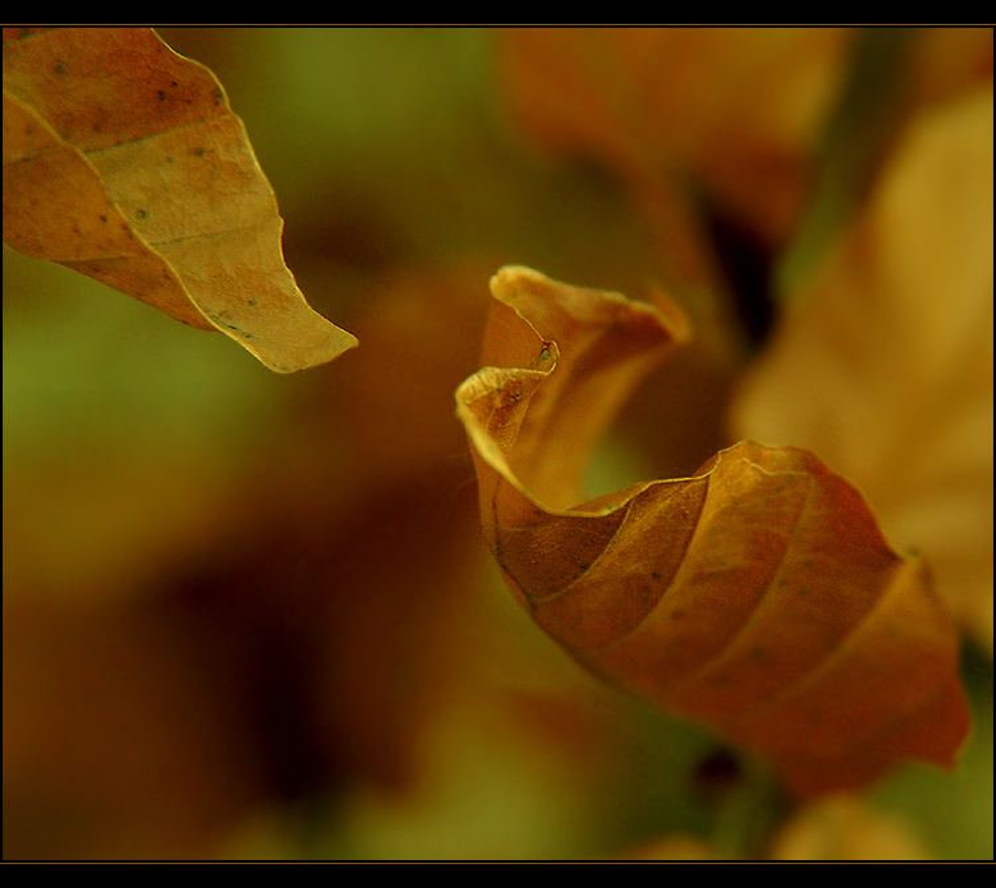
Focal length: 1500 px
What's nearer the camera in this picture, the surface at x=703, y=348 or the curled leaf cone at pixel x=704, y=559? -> the curled leaf cone at pixel x=704, y=559
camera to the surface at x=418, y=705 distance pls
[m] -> 0.19m
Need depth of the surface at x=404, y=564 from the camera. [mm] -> 195mm
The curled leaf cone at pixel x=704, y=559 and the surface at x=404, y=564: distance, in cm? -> 7cm
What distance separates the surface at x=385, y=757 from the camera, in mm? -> 195mm
